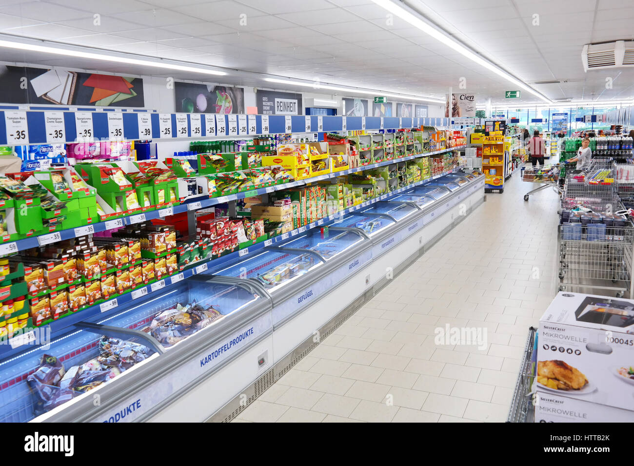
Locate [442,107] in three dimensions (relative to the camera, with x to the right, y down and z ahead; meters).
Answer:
(8.31, -8.28, 32.78)

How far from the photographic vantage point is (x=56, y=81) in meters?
10.4

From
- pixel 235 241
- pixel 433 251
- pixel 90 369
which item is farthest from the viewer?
pixel 433 251

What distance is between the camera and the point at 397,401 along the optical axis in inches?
149

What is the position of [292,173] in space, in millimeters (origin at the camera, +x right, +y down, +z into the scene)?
(-252, -611, 5062)

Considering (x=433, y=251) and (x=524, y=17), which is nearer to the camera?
(x=524, y=17)

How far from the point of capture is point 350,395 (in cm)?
389

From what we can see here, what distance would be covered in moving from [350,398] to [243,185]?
197cm

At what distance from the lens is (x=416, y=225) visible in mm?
7863

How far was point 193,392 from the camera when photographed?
3.28 metres

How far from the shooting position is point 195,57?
978 cm

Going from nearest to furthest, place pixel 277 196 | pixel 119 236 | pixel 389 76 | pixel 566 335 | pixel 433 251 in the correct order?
pixel 566 335 → pixel 119 236 → pixel 277 196 → pixel 433 251 → pixel 389 76

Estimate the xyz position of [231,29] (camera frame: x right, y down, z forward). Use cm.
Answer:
(-121, -290, 703)

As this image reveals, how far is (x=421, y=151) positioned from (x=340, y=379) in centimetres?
615

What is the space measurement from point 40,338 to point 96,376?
1.23 ft

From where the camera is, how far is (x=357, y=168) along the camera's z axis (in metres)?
6.49

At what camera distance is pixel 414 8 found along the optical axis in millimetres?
6090

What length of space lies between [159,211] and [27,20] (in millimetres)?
4640

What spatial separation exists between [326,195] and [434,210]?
3.37 metres

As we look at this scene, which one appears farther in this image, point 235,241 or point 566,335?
point 235,241

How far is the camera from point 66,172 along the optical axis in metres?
2.92

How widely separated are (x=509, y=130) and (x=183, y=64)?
15.2 metres
